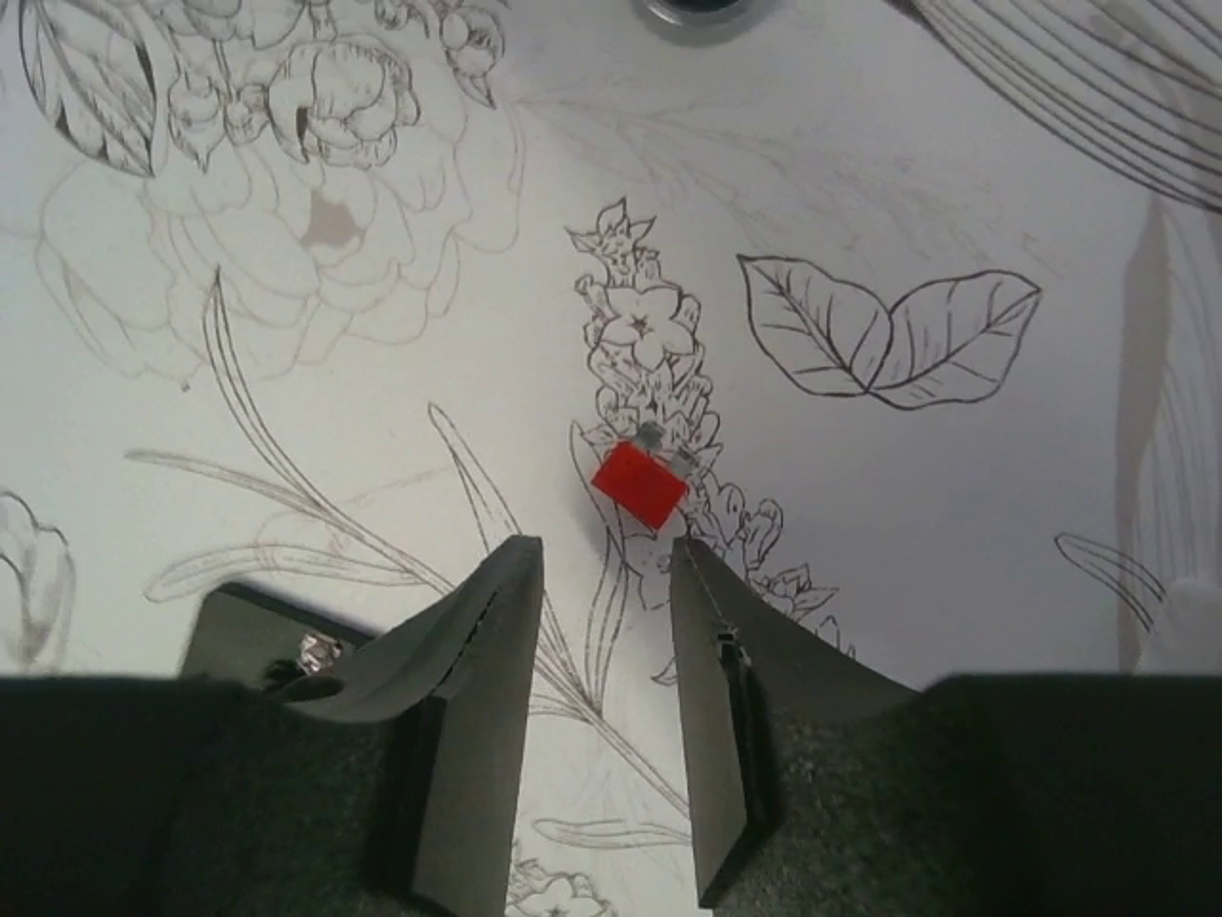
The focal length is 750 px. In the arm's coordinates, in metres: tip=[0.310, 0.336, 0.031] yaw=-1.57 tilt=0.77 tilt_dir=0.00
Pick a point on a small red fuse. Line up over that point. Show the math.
Small red fuse: at (646, 486)
Where the gripper would land: (592, 529)
Offset right in the picture ≈ 0.012 m
Offset up in the picture ≈ 0.010 m
Picture right, in the arm's axes = (cos(yaw), sin(yaw)) = (cos(-1.57), sin(-1.57)) = (0.001, -1.000)
Picture up, in the arm's axes = (-sin(yaw), cos(yaw)) = (1.000, 0.001)
Move = offset right × picture right + offset up × picture up = 0.012 × (0.001, -1.000) + 0.010 × (1.000, 0.001) = (0.010, -0.012) m
Goal = tip + move = (0.310, 0.336) + (0.010, -0.012) = (0.320, 0.324) m
Distance to move = √(0.010² + (-0.012)²) = 0.016 m
Lined up to begin with (within 0.02 m)? 0.016 < 0.02, so yes
